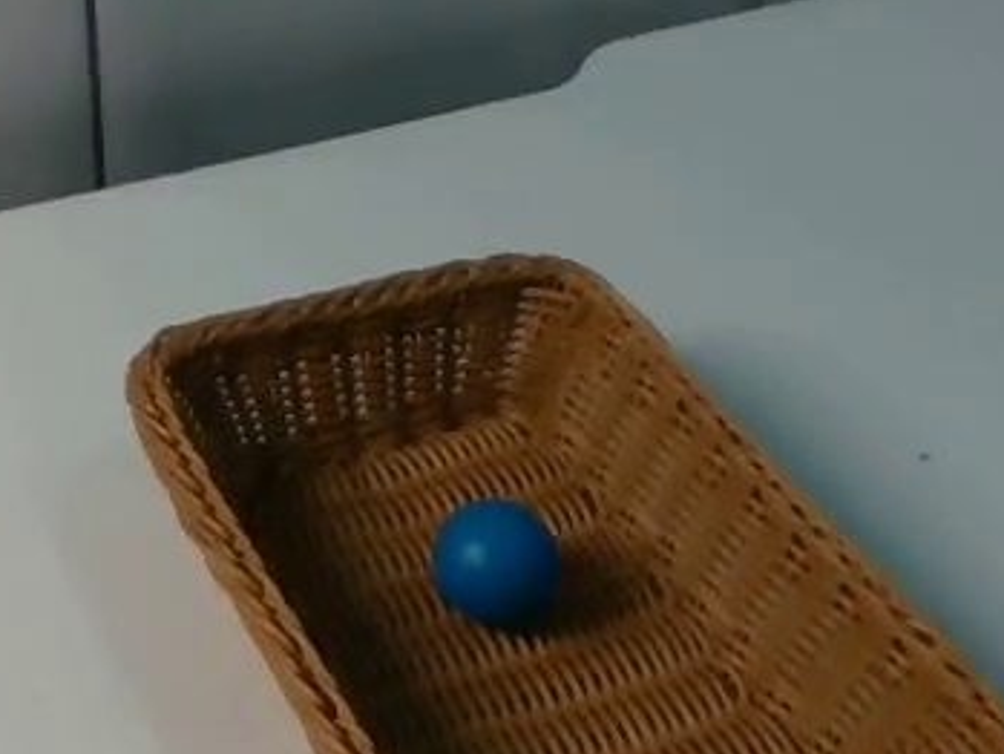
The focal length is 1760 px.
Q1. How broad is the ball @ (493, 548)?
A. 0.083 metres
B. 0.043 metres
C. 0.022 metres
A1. B

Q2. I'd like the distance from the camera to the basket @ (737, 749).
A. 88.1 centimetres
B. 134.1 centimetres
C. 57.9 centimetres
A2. C

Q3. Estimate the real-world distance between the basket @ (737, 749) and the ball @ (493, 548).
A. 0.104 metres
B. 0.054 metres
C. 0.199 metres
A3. A

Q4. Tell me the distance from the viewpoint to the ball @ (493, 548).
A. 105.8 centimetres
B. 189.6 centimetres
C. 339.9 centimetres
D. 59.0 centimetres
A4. D

